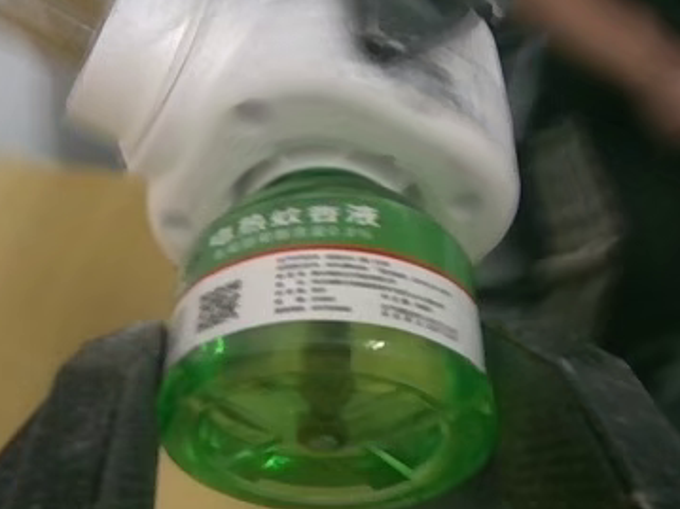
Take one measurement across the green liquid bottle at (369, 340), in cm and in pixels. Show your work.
True size ~ 3.6 cm
Edge pixels: (171, 340), (480, 340)
Apparent size = 480 - 171 = 309 px
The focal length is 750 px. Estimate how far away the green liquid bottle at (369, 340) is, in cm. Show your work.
Distance = focal length * true size / apparent size = 750 * 3.6 / 309 = 8.7 cm
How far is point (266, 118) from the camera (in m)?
0.109
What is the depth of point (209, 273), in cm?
9.3
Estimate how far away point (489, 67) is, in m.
0.110
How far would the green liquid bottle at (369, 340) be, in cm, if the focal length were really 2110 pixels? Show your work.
Distance = focal length * true size / apparent size = 2110 * 3.6 / 309 = 24.6 cm
